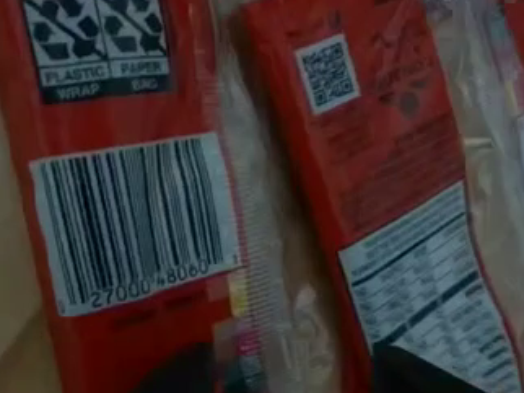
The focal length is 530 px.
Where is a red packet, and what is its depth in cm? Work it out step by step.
Location: (98, 41)
Edge pixels: (29, 234), (238, 192)
Size in the image = √((238 - 29)² + (234 - 192)²) = 213 px
Physical size ≈ 3.9 cm
Distance = focal length × physical size / size in the image = 530 × 3.9 / 213 = 9.7 cm
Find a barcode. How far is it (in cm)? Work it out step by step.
Location: (137, 220)
Edge pixels: (46, 240), (231, 203)
Size in the image = √((231 - 46)² + (240 - 203)²) = 189 px
Physical size ≈ 3.5 cm
Distance = focal length × physical size / size in the image = 530 × 3.5 / 189 = 9.8 cm
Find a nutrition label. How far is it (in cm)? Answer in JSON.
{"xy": [423, 302], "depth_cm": 12.5}
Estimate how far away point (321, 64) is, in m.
0.106
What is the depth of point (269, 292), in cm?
11.1
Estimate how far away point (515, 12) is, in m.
0.140
